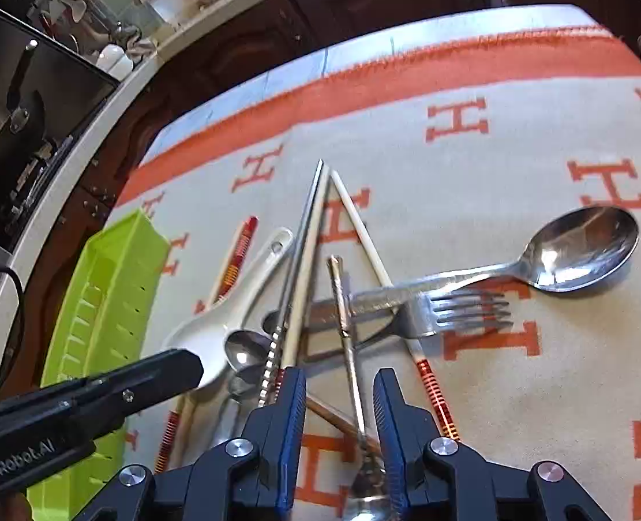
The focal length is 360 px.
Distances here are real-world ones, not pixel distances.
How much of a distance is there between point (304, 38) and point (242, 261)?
0.635m

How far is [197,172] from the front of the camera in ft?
1.224

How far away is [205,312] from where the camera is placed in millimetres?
219

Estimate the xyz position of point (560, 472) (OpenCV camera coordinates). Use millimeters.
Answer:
(55, 47, 56)

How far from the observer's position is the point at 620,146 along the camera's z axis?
6.12 inches

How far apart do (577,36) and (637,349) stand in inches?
12.09

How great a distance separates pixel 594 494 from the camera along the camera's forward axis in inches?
3.37

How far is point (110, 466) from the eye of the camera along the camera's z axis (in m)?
0.200

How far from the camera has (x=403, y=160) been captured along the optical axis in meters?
0.230

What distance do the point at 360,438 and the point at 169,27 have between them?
3.613 ft

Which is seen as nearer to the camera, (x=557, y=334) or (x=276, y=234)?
(x=557, y=334)

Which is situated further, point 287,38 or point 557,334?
point 287,38

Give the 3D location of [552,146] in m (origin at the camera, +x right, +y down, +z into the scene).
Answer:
(0.144, -0.076, 0.180)

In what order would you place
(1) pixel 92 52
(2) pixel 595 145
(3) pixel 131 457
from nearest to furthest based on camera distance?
(2) pixel 595 145 → (3) pixel 131 457 → (1) pixel 92 52

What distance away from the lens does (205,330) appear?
0.217 meters

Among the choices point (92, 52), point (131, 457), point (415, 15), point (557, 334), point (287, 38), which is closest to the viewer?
point (557, 334)

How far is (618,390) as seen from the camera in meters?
0.102

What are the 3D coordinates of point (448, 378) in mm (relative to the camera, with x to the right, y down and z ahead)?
(58, 52, 146)

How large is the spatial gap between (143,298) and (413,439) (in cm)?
26.5

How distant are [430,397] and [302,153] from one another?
0.719ft

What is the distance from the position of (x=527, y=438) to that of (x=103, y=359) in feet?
0.902

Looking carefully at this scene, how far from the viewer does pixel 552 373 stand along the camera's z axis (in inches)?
4.85

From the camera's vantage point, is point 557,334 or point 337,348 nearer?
point 557,334
